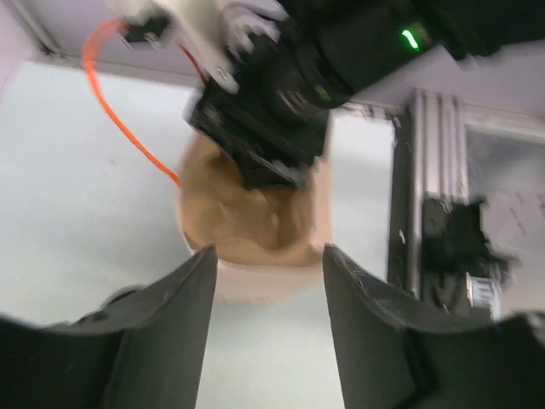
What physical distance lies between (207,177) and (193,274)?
0.192 m

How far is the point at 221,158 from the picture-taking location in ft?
0.971

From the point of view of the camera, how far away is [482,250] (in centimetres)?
39.0

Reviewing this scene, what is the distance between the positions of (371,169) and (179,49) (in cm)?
42.6

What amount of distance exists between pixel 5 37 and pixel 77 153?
26.4cm

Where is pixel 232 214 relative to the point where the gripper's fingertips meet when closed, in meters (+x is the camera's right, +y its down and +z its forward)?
(-0.039, -0.013, 0.151)

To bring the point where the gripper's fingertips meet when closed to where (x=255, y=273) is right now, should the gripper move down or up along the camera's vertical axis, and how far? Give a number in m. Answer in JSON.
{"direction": "down", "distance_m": 0.033}

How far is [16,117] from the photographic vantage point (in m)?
0.573

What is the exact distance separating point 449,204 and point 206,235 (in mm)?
441

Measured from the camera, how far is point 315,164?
9.53 inches

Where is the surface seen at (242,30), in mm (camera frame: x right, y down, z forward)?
(-22, -112, 204)

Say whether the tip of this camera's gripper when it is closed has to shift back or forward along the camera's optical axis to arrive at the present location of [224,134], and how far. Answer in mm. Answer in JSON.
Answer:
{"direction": "forward", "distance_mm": 67}

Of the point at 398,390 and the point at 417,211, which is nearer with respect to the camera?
the point at 398,390

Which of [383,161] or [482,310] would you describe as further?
[383,161]

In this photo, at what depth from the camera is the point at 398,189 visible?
57.0 cm

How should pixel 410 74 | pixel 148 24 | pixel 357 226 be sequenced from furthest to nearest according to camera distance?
pixel 410 74, pixel 357 226, pixel 148 24

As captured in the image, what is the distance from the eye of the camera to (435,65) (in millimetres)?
572

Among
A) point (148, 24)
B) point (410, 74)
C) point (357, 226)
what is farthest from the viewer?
point (410, 74)

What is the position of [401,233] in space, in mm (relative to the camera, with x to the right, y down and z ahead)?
(205, 38, 542)

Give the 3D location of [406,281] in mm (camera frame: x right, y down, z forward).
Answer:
(202, 112, 514)

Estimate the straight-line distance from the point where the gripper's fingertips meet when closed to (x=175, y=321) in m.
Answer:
0.074

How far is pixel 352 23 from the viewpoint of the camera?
0.533 feet

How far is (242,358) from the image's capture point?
456mm

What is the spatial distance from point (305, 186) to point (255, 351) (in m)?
0.294

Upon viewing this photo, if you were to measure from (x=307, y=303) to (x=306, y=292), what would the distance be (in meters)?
0.016

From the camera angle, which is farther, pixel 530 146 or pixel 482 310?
pixel 530 146

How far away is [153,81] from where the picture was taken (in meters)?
0.630
